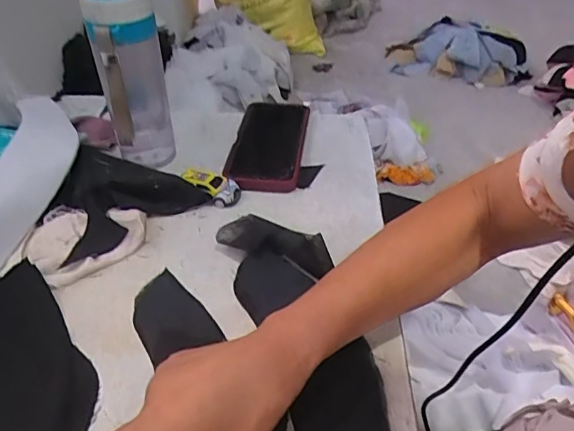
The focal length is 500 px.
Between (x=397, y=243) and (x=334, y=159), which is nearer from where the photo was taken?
(x=397, y=243)

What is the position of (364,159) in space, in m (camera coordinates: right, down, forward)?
(0.087, -0.062, 0.556)

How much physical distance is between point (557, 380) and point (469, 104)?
95.8 centimetres

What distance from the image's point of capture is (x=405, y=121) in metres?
1.33

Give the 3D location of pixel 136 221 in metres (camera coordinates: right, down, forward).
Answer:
(-0.134, 0.005, 0.444)

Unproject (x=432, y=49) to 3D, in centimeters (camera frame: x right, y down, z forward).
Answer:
(48.5, -55.1, 165.8)

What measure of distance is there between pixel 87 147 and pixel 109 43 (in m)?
0.15

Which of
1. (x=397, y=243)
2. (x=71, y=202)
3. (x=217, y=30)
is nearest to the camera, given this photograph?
(x=397, y=243)

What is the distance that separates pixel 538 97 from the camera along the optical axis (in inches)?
59.03

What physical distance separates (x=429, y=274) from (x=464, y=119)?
1.21 meters

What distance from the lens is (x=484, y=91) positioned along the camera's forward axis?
5.072 feet

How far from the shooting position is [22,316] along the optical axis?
1.269ft

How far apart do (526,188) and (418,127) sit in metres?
1.03

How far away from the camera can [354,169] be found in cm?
54.7

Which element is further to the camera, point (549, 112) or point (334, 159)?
point (549, 112)

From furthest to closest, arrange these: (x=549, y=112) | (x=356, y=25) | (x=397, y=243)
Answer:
(x=356, y=25)
(x=549, y=112)
(x=397, y=243)

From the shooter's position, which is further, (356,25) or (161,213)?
(356,25)

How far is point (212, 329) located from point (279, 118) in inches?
11.87

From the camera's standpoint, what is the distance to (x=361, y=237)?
1.553ft

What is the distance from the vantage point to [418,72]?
161.0 centimetres

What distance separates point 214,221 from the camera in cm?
48.3

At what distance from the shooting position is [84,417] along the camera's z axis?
33.6 cm

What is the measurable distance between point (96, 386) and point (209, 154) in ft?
1.09
